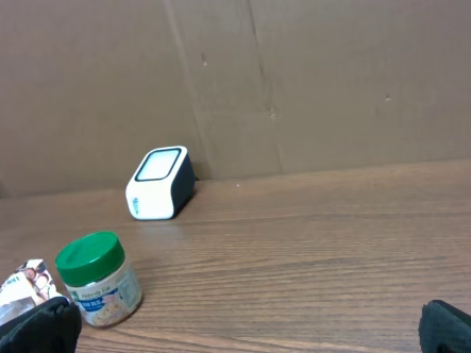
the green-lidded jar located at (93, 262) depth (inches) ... 13
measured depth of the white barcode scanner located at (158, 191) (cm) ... 56
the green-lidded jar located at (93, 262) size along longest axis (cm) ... 10
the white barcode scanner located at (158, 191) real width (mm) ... 120
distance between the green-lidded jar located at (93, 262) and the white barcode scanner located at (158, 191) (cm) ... 23
